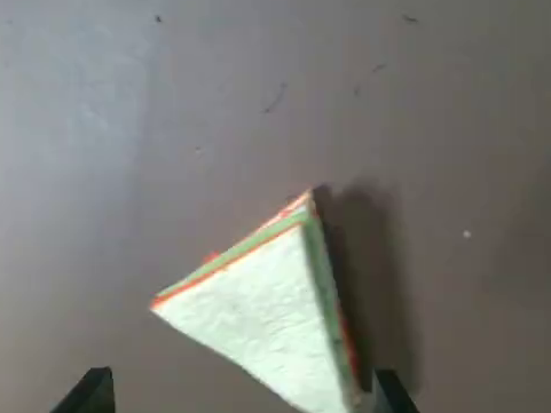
camera-to-surface at (0, 93) distance (cm): 31.9
d(the surface at (147, 241), the surface at (297, 304)) (cm): 13.6
the surface at (297, 304) depth estimate (cm): 24.1
far object the surface at (505, 113) vs the surface at (147, 241): surface at (147, 241)
